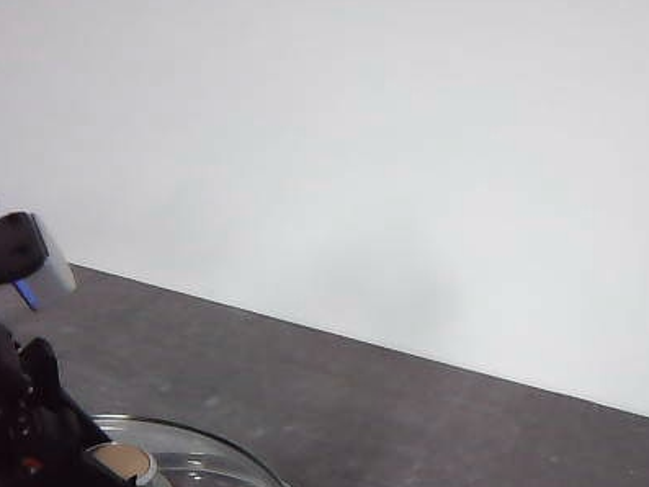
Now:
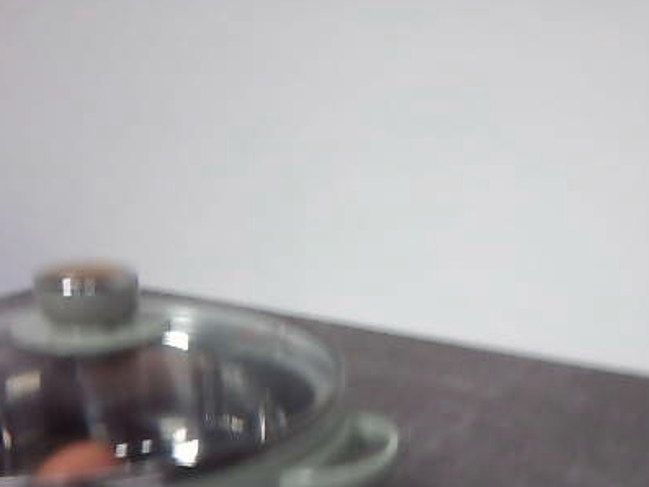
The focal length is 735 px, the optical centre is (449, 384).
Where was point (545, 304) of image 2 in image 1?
[486, 332]
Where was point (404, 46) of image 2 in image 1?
[357, 93]
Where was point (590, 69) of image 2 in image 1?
[534, 143]
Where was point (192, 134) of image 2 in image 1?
[143, 142]
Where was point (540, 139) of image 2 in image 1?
[485, 196]
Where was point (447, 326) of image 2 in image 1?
[397, 339]
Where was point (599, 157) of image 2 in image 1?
[538, 219]
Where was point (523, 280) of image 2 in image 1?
[467, 310]
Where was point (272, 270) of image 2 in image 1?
[230, 273]
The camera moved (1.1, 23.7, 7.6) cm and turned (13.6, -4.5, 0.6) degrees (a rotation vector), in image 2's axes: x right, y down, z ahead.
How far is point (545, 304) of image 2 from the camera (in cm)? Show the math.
In image 1: (486, 332)
Lens distortion: small
Corrected for the turn = (486, 332) rotated by (-13.6, 4.5, -0.6) degrees = (546, 507)
Parallax in y = 507 - 304 = 203 px
Pixels from centre = 507 - 384 = 123 px
Depth = (focal length · move down - pixels from centre · move ahead) / parallax = (735 · 23.7 - 123 · 7.6) / 203 = (17419.5 - 934.8) / 203 = 16484.7 / 203 = 81.2 cm
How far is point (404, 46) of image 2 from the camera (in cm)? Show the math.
In image 1: (357, 93)
Lens distortion: small
Corrected for the turn = (357, 93) rotated by (-13.6, 4.5, -0.6) degrees = (417, 283)
Parallax in y = 283 - 46 = 237 px
Pixels from centre = 283 - 384 = -101 px
Depth = (focal length · move down - pixels from centre · move ahead) / parallax = (735 · 23.7 - (-101) · 7.6) / 237 = (17419.5 - (-767.6)) / 237 = 18187.1 / 237 = 76.7 cm
